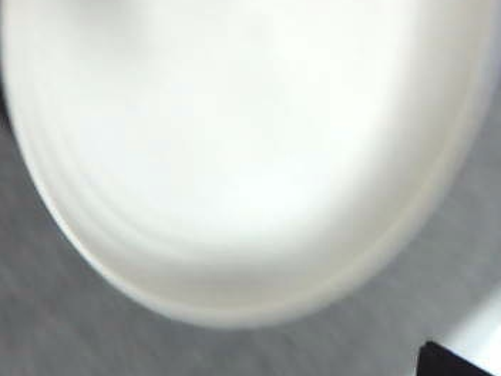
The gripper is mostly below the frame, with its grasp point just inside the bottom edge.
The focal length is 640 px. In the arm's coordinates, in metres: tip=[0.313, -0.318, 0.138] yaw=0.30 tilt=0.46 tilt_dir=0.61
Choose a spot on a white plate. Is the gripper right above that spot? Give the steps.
White plate: pixel (249, 80)
Where the gripper would land: (41, 225)
Gap right in the picture ≈ 0.075 m
Gap up in the picture ≈ 0.050 m
Picture right, in the arm's axes = (cos(yaw), sin(yaw)) = (cos(0.30), sin(0.30)) = (0.955, 0.296)
Picture up, in the arm's axes = (-sin(yaw), cos(yaw)) = (-0.296, 0.955)
Move = gap right * picture right + gap up * picture up = 0.075 * (0.955, 0.296) + 0.050 * (-0.296, 0.955) = (0.057, 0.070) m
New position = tip + move = (0.313, -0.318) + (0.057, 0.070) = (0.370, -0.248) m
Distance to move = sqrt(0.057^2 + 0.070^2) = 0.090 m
Lined up (within 0.02 m)? 0.090 >= 0.02, so no
